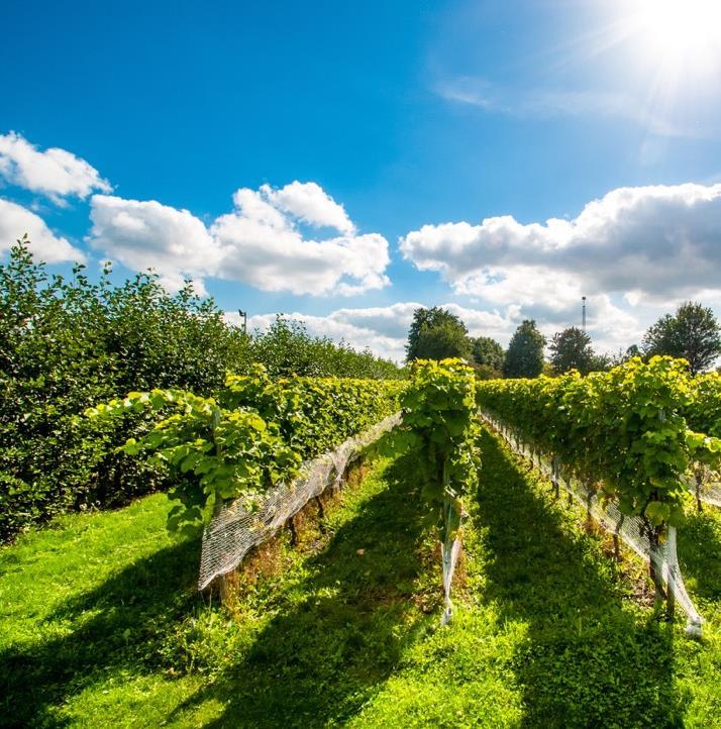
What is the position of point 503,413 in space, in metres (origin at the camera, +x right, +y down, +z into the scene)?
(4.70, 1.61, 14.88)

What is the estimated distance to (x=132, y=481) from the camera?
8602mm

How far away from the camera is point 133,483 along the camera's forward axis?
8.60m

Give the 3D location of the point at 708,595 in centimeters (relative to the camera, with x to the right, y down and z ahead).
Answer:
(373, 247, 484)

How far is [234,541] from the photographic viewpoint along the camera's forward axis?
15.3 ft

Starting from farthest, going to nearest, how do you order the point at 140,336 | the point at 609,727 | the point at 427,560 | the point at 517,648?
the point at 140,336 → the point at 427,560 → the point at 517,648 → the point at 609,727

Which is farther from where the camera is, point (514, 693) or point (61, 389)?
point (61, 389)

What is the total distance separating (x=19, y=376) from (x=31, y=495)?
5.47ft

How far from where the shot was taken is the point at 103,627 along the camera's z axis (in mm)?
4391

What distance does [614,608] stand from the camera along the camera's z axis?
4.56 meters

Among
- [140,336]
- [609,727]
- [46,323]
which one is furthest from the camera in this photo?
[140,336]

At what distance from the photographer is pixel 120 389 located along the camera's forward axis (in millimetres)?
8656

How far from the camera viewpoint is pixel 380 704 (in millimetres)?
3385

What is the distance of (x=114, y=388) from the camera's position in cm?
801

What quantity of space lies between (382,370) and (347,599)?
2630 cm

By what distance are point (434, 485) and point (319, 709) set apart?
8.43 feet

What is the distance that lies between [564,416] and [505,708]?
4821 mm

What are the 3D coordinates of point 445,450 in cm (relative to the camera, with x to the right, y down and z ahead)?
(101, 102, 532)

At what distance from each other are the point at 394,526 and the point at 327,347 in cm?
1377

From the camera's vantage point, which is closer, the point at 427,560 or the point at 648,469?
the point at 648,469

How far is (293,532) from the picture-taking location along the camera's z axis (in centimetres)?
645

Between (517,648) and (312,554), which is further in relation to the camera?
(312,554)

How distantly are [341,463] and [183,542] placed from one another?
3.03m
